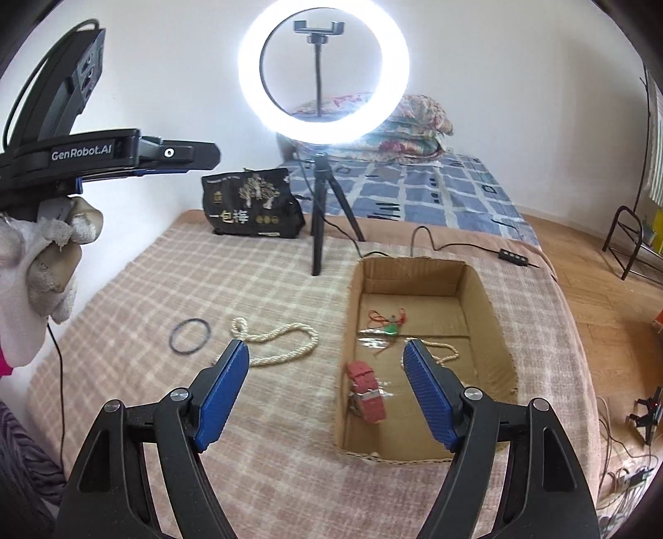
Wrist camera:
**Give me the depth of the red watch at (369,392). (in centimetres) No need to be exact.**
Depth: 20 centimetres.

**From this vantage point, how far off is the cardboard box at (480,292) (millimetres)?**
The depth is 285 millimetres.

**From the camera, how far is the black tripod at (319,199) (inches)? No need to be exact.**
The black tripod at (319,199) sits about 16 inches away.

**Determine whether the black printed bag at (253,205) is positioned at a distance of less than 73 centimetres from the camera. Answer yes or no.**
Yes

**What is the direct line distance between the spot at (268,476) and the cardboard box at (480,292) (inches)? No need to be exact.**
Roughly 13 inches in a straight line.

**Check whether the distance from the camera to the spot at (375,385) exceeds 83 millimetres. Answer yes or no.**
Yes

